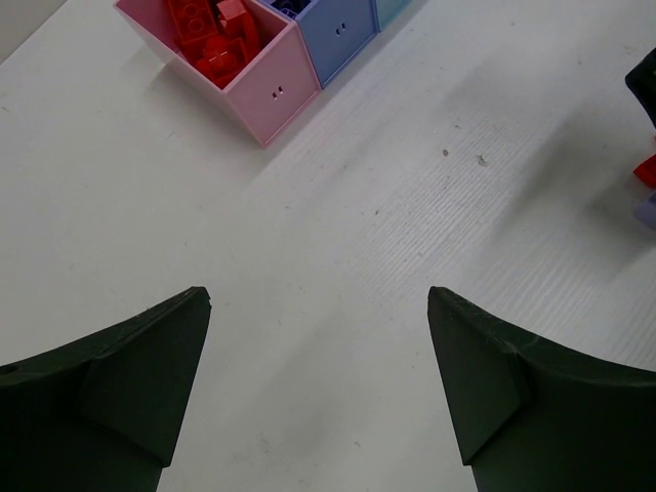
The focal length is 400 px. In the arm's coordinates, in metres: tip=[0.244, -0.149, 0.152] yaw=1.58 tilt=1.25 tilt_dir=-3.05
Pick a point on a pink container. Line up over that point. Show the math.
Pink container: at (277, 84)
Where the gripper would land: (373, 343)
Gap right in the picture ~ -0.060 m
Gap up in the picture ~ 0.194 m
Picture right, in the arm's axes = (cos(yaw), sin(yaw)) = (cos(1.58), sin(1.58)) = (-0.009, 1.000)
Picture up, in the arm's axes = (-sin(yaw), cos(yaw)) = (-1.000, -0.009)
Move = gap right * picture right + gap up * picture up = -0.060 * (-0.009, 1.000) + 0.194 * (-1.000, -0.009) = (-0.193, -0.062) m
Target = tip + move = (0.244, -0.149) + (-0.193, -0.062) = (0.051, -0.211) m
Distance to move = sqrt((-0.193)**2 + (-0.062)**2) = 0.203 m
Lined up before moving (within 0.02 m)? 0.203 >= 0.02, so no
